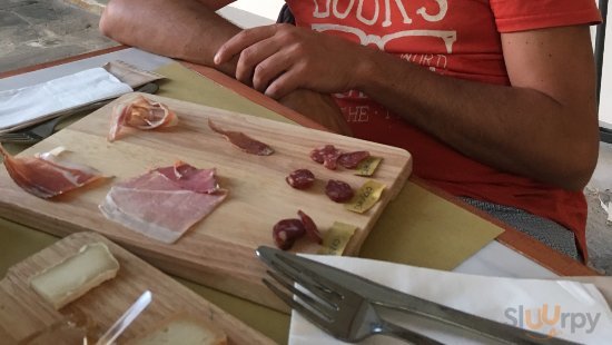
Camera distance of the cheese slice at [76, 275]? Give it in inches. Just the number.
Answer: 29.8
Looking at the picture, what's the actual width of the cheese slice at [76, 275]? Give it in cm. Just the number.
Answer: 2.9
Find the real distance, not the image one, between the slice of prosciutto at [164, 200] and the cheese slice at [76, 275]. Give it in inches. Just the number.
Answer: 4.5
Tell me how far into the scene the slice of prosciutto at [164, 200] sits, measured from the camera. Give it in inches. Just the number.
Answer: 33.3
